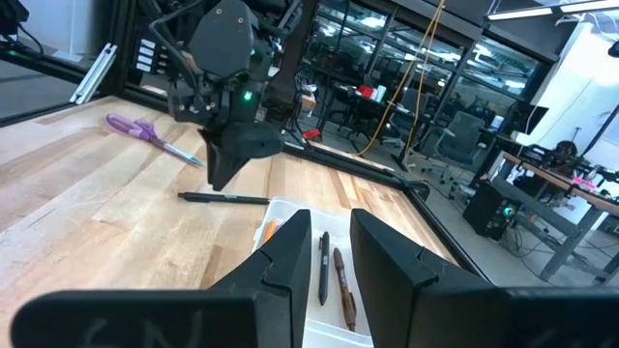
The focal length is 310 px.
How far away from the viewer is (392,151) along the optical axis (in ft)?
14.532

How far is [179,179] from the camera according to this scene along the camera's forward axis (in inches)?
18.75

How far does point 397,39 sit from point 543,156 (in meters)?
2.294

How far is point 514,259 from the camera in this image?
2917 mm

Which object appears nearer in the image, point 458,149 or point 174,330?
point 174,330

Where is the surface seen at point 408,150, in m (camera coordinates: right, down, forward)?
(1.396, -0.304, 4.369)

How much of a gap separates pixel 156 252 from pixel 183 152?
0.261 meters

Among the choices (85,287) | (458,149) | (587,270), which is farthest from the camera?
(458,149)

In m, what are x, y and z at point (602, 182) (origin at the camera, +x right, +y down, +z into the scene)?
(2.580, 0.089, 2.729)

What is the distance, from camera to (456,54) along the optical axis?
4.267m

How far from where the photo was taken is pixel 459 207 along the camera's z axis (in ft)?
12.198

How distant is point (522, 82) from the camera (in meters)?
4.435

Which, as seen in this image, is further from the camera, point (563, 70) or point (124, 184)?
point (563, 70)

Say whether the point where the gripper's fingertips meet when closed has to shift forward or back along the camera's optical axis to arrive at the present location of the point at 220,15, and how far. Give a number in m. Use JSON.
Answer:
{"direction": "forward", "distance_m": 0.189}

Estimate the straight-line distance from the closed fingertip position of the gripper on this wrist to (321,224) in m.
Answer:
0.374

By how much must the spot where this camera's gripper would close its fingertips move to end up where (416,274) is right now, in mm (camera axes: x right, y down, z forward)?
(12, 2, -45)

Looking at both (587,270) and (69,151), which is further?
(587,270)

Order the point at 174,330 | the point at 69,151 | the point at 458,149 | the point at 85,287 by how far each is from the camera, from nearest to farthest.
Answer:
the point at 174,330 → the point at 85,287 → the point at 69,151 → the point at 458,149

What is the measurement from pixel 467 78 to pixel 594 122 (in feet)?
5.206

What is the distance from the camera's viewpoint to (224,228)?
15.94 inches

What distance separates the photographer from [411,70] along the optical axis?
4.251 metres

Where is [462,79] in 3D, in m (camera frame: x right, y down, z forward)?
(2.193, -1.311, 4.432)

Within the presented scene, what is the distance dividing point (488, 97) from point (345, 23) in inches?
89.47

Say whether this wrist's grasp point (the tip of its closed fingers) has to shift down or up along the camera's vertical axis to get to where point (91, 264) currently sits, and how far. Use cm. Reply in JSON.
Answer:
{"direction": "down", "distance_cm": 6.6}

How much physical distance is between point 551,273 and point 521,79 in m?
2.968

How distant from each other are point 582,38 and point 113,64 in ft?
18.284

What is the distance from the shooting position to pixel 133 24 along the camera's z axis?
0.655 metres
